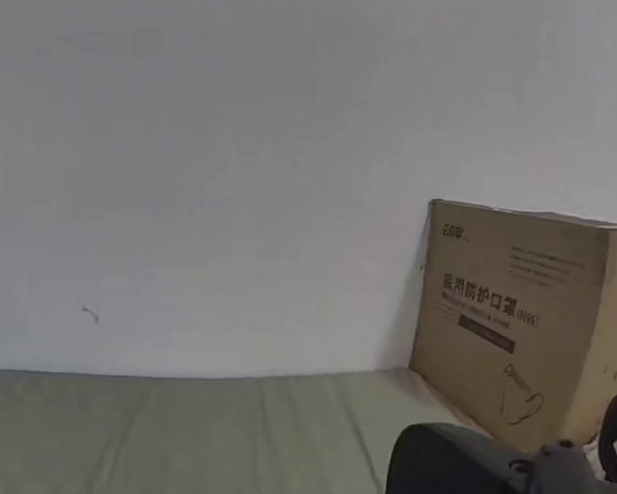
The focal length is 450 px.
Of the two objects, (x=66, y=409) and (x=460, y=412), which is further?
(x=460, y=412)

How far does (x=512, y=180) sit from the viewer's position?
139.0 centimetres

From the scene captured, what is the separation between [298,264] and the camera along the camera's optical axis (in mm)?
1169

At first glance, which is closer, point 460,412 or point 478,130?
point 460,412

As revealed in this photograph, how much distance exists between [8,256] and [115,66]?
1.757 ft

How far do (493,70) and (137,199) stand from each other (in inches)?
44.69

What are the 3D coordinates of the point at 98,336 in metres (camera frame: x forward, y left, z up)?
(1.012, 0.507, -0.231)

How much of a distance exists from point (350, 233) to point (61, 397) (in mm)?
825

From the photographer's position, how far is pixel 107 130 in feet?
3.09

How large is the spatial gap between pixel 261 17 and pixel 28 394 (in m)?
1.07

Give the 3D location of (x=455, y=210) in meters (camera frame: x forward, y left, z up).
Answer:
(1.208, -0.403, 0.093)

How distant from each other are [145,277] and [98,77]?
49.9cm

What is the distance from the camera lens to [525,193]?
1419 millimetres

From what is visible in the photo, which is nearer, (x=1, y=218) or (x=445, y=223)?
(x=1, y=218)

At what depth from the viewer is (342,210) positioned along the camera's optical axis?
1.19 metres

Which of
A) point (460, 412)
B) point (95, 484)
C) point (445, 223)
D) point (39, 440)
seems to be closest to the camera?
point (95, 484)

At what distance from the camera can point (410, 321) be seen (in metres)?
1.33

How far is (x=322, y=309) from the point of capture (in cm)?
121.6

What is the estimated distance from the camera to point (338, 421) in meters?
0.98

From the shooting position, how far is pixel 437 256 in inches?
50.07

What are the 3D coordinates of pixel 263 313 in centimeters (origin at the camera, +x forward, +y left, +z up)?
(115.5, 11.3, -17.2)

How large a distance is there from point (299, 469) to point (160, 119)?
814mm

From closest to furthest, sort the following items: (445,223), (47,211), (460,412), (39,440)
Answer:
(39,440) → (47,211) → (460,412) → (445,223)
